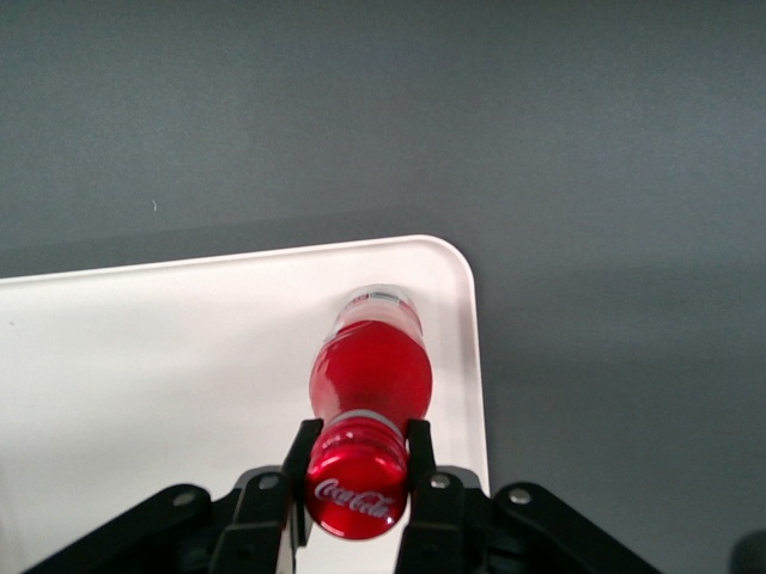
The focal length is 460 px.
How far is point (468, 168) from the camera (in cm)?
28.7
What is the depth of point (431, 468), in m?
0.12
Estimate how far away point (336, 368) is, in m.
0.18
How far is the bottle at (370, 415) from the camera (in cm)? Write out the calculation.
Real size ≈ 4.0 cm
Endpoints: (315, 414), (423, 417)
Size in the image = √((423 − 315)² + (417 − 414)²) = 108 px
Distance = focal length × real size / size in the image = 460 × 4.0 / 108 = 17.0 cm
